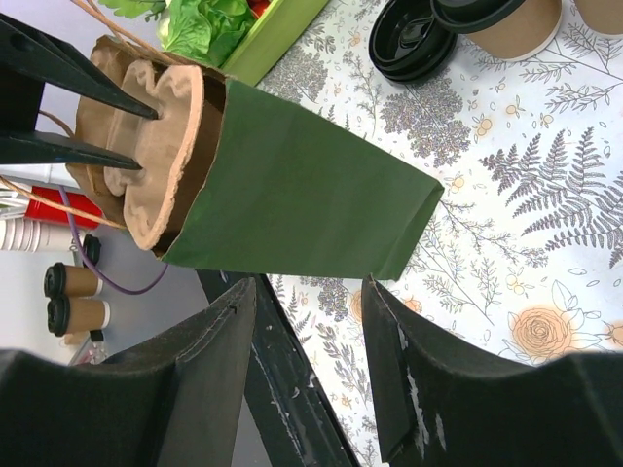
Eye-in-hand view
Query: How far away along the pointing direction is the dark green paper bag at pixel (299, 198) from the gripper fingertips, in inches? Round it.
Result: Around 4 in forward.
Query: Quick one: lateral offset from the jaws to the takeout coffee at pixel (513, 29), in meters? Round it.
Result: About 0.16 m right.
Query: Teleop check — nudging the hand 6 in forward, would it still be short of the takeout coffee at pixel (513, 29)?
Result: Yes.
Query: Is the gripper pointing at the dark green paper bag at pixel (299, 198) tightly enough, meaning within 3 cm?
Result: No.
